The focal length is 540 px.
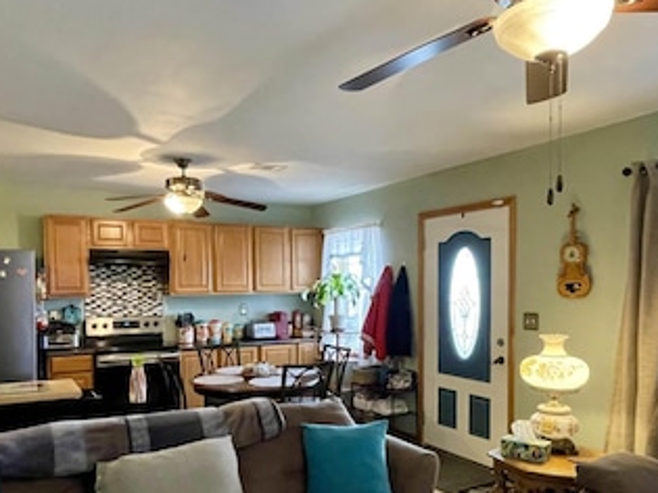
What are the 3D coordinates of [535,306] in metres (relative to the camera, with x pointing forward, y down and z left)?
(3.99, 0.46, -1.49)

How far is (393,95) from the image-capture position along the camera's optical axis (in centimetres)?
298

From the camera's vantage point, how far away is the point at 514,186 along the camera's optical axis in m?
4.20

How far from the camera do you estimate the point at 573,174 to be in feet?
12.5

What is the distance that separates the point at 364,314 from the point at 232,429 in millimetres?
3660

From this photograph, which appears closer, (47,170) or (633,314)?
(633,314)

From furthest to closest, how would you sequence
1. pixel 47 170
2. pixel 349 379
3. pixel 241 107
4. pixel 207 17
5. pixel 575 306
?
pixel 349 379
pixel 47 170
pixel 575 306
pixel 241 107
pixel 207 17

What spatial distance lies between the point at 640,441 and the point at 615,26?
2263 millimetres

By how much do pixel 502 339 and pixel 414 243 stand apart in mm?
1322

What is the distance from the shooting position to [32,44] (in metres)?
2.25

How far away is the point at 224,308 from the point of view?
6272 mm

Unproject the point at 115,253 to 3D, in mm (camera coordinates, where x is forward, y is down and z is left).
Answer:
(5579, 103, 2244)

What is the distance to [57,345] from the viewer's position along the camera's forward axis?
4.99 m

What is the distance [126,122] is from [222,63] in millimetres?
1048

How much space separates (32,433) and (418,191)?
3.89m

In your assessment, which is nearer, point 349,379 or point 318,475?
point 318,475

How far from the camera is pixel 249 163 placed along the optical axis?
4.47 meters

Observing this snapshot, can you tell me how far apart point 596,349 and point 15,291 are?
171 inches

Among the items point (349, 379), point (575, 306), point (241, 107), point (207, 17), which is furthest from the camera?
point (349, 379)

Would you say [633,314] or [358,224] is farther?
[358,224]

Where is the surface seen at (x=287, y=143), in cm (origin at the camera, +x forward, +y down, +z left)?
(386, -70, 31)

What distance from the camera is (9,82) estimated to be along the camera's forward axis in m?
2.63

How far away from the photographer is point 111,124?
129 inches
